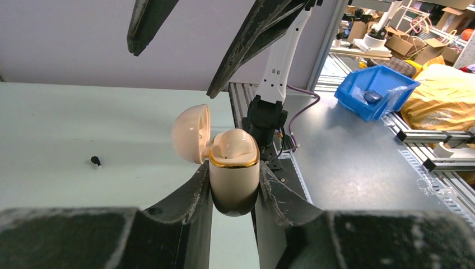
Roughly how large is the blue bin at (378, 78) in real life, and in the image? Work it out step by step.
True size ≈ 21.9 cm
Edge pixels: (350, 73), (400, 107)
Size in the image = √((400 − 350)² + (107 − 73)²) = 60 px
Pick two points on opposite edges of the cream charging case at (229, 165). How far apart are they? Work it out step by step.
True size ≈ 5.0 cm
Edge pixels: (188, 108), (255, 201)
Size in the image = √((255 − 188)² + (201 − 108)²) = 115 px
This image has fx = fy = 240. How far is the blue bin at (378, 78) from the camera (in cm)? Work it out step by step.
Depth = focal length × true size ÷ size in the image = 240 × 21.9 ÷ 60 = 87.6 cm
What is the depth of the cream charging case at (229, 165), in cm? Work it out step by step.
Depth = focal length × true size ÷ size in the image = 240 × 5.0 ÷ 115 = 10.4 cm
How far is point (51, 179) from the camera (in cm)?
47.8
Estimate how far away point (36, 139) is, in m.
0.551
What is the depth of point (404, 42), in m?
3.400
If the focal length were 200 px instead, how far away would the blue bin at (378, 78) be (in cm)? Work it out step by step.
Depth = focal length × true size ÷ size in the image = 200 × 21.9 ÷ 60 = 73.0 cm
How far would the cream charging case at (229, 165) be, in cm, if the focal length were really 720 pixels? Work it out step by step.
Depth = focal length × true size ÷ size in the image = 720 × 5.0 ÷ 115 = 31.3 cm
